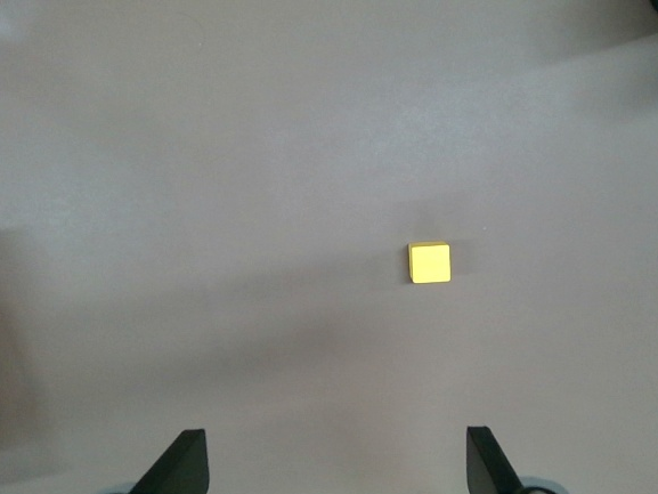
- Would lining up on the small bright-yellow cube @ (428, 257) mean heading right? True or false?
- True.
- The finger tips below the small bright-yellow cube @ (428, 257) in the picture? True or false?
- True.
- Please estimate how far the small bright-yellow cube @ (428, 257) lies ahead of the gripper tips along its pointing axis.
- 0.428 metres.
